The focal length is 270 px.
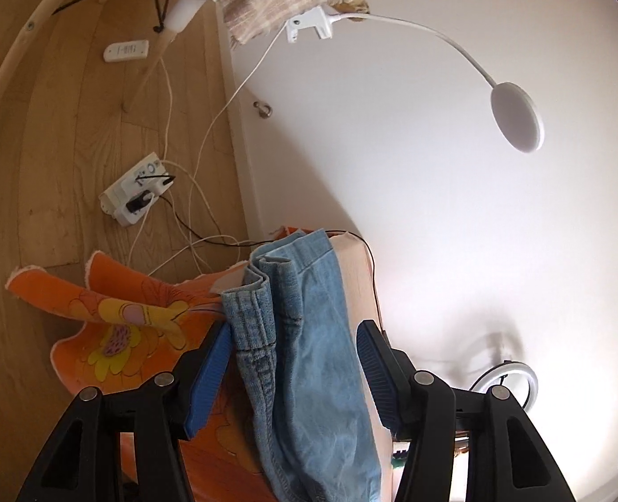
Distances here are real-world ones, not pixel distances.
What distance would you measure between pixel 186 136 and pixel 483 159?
820 mm

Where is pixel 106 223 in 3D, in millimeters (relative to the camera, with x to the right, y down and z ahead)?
(-365, -50, 390)

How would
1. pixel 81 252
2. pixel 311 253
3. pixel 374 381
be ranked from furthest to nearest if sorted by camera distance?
pixel 81 252 > pixel 311 253 > pixel 374 381

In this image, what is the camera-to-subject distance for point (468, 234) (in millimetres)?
651

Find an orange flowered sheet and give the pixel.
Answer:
[131,333]

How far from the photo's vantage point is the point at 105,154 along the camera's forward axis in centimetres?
39.3

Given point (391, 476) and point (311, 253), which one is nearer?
point (311, 253)

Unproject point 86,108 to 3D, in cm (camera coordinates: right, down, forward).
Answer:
(-42.8, -28.0, 33.8)

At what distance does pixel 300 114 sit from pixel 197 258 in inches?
21.10

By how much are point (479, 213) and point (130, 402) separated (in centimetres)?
79.0

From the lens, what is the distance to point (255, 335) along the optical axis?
117 mm

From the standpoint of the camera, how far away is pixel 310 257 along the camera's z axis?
0.27m

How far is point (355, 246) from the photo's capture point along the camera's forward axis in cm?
55.1

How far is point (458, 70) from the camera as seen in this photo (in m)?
0.60

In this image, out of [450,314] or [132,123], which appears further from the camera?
[450,314]

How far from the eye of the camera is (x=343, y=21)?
692 mm

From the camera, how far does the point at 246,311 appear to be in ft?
0.39

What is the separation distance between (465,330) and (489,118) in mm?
617
